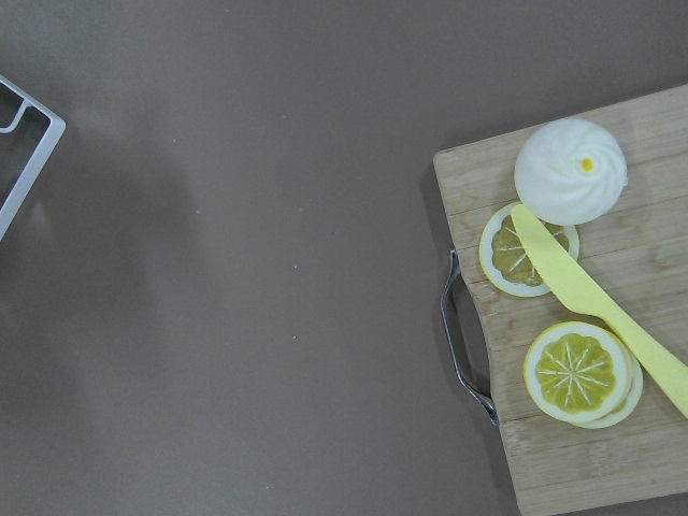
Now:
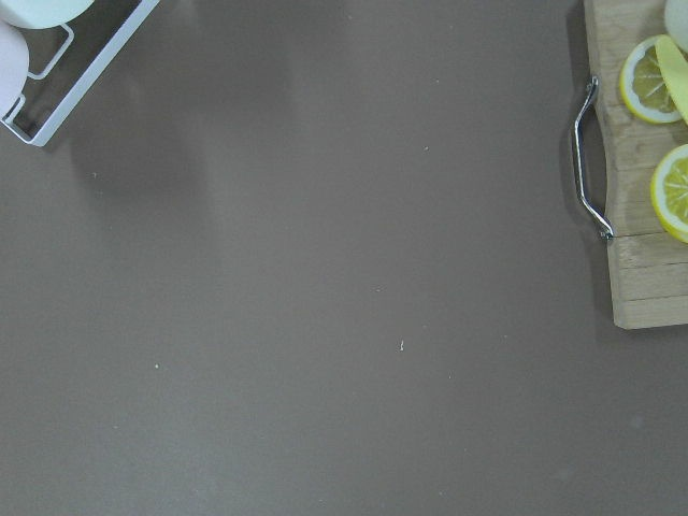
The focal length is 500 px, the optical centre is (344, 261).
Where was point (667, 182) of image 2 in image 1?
[540, 369]
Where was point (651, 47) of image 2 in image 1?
[508, 217]
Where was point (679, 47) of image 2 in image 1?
[537, 217]
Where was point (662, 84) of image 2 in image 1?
[525, 256]
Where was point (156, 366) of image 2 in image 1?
out of view
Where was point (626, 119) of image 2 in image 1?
[492, 296]
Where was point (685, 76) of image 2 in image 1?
[549, 247]
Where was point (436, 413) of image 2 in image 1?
out of view
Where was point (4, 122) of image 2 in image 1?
out of view
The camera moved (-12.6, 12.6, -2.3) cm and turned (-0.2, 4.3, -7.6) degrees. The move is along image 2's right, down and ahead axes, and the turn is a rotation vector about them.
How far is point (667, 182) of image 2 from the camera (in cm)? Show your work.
Match in image 1: (540, 369)
Lens distortion: small
Corrected for the turn = (540, 369) rotated by (0.2, -4.3, 7.6) degrees = (483, 386)
Shift in y = 386 - 182 = 204 px
Pixels from centre = 386 - 261 = 125 px
Depth = (focal length × move down - pixels from centre × move ahead) / shift = (500 × 12.6 - 125 × (-2.3)) / 204 = (6300 - (-287.5)) / 204 = 6587.5 / 204 = 32.3 cm
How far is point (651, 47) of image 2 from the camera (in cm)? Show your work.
Match in image 1: (508, 217)
Lens distortion: small
Corrected for the turn = (508, 217) rotated by (0.2, -4.3, 7.6) degrees = (472, 235)
Shift in y = 235 - 47 = 188 px
Pixels from centre = 235 - 261 = -26 px
Depth = (focal length × move down - pixels from centre × move ahead) / shift = (500 × 12.6 - (-26) × (-2.3)) / 188 = (6300 - 59.8) / 188 = 6240.2 / 188 = 33.2 cm
